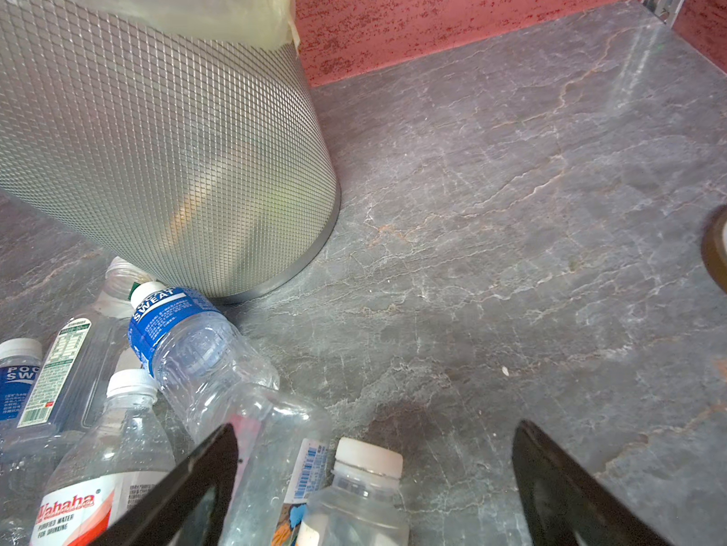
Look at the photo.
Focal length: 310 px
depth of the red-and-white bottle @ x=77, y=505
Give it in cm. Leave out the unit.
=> 18.6
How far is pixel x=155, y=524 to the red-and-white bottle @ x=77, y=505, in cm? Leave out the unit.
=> 19.2
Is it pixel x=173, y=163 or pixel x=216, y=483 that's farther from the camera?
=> pixel x=173, y=163
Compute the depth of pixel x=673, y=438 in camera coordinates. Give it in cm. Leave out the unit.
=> 17.6
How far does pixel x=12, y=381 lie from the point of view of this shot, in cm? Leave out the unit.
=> 26.1
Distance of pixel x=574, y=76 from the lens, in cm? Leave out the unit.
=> 34.5
